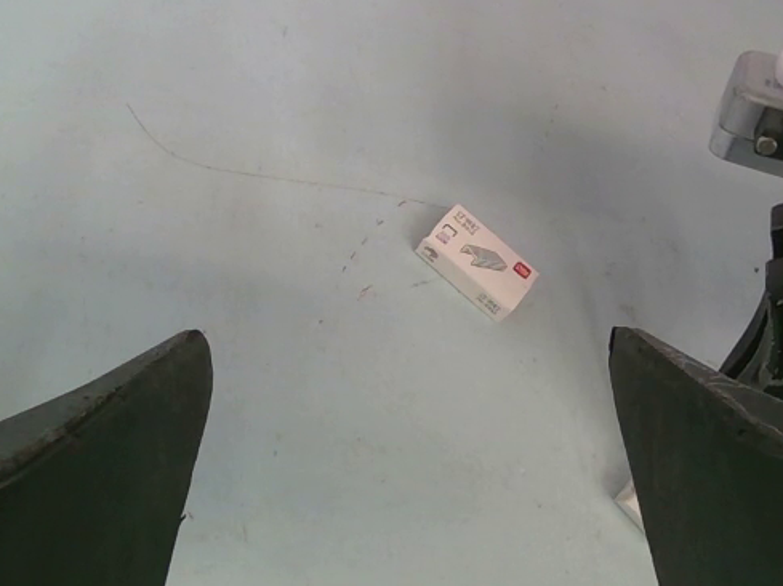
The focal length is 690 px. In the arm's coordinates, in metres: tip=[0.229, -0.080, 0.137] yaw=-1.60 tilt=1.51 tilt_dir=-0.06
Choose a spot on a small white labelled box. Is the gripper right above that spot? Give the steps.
Small white labelled box: pixel (461, 247)
Going straight down, the gripper lands at: (277, 512)
Gap right in the image ≈ 0.071 m
Gap up in the image ≈ 0.127 m
Image right, in the arm's axes = (cos(yaw), sin(yaw)) = (cos(-1.60), sin(-1.60)) = (-0.029, -1.000)
Image up, in the arm's axes = (-sin(yaw), cos(yaw)) = (1.000, -0.029)
Move = gap right × image right + gap up × image up = 0.071 × (-0.029, -1.000) + 0.127 × (1.000, -0.029) = (0.125, -0.075) m
Goal = tip + move = (0.229, -0.080) + (0.125, -0.075) = (0.354, -0.155) m
Length of the move = √(0.125² + (-0.075)²) = 0.146 m
Lined up (within 0.02 m)? 0.146 ≥ 0.02, so no
